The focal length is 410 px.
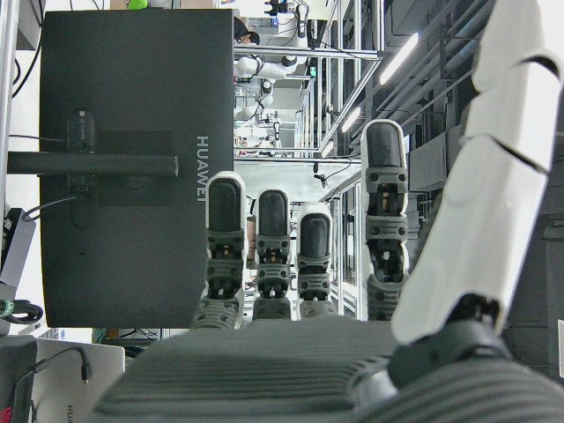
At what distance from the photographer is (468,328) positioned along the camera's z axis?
0.08 meters

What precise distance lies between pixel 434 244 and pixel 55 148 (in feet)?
2.29

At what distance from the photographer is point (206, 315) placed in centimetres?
18.5

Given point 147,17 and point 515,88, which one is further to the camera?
point 147,17

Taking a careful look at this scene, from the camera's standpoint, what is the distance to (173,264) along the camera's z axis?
2.189ft

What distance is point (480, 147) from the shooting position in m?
0.09

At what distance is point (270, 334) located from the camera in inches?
4.40

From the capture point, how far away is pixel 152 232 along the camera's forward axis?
0.67m

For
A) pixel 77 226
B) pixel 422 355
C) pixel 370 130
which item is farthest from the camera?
pixel 77 226

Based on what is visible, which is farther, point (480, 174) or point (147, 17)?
point (147, 17)

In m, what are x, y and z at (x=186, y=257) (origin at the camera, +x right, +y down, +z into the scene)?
(-0.158, 0.071, 0.667)

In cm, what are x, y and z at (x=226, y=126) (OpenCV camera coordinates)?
(-9.3, -14.4, 66.7)

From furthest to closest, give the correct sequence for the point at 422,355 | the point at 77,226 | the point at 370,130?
the point at 77,226
the point at 370,130
the point at 422,355

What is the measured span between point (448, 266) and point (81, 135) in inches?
26.78

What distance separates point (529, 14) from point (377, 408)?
96mm

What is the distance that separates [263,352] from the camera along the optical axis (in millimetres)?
102

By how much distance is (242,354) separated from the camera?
10.1 centimetres

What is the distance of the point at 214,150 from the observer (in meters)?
0.67

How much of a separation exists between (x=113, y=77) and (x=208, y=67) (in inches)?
6.12

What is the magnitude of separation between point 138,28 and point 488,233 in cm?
71.7

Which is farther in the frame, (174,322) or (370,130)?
(174,322)

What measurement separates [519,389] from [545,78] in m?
0.07

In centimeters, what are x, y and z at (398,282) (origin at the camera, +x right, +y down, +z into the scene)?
(5.0, 3.0, 17.7)
